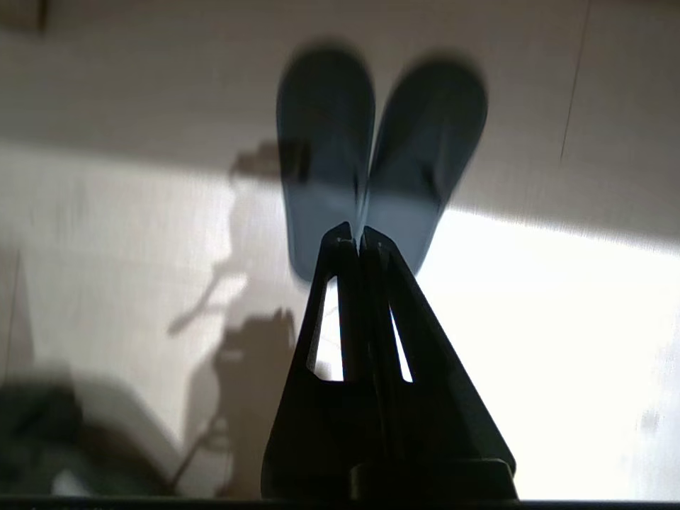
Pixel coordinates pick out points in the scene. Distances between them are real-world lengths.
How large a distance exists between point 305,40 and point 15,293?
453mm

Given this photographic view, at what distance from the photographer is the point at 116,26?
51.2cm

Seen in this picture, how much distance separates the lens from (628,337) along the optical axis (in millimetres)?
541

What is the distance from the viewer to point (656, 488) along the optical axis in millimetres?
553

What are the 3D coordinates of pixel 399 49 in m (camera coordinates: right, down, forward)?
(0.067, -0.231, 0.518)

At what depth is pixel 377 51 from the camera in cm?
51.8

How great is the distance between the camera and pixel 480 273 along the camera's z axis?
1.758ft

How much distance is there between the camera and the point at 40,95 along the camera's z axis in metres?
0.516

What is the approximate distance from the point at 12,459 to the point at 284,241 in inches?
12.59

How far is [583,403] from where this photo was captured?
0.546 m

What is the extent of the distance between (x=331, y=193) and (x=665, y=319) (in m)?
0.412

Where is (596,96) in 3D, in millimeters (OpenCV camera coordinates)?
(288, -178, 524)

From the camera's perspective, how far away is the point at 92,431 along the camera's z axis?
542 mm

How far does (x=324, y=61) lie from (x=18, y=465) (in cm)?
47.6

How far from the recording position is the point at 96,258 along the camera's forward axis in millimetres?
530

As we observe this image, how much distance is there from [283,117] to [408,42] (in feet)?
0.536

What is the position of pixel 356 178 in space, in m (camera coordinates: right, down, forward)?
(0.018, -0.085, 0.510)

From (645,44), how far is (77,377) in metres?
0.759
